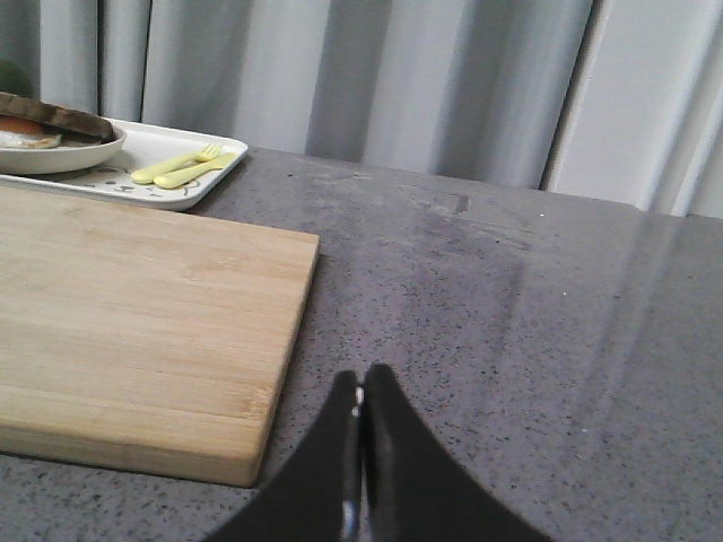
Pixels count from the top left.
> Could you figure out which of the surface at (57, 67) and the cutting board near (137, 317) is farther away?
Looks like the surface at (57, 67).
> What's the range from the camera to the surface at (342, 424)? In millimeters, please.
Its depth is about 89 mm.
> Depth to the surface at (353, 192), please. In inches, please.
About 24.4 in.
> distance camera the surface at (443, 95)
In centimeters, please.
It's 74.5 cm away.
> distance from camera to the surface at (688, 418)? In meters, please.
0.303 m from the camera.
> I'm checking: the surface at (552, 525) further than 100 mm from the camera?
Yes
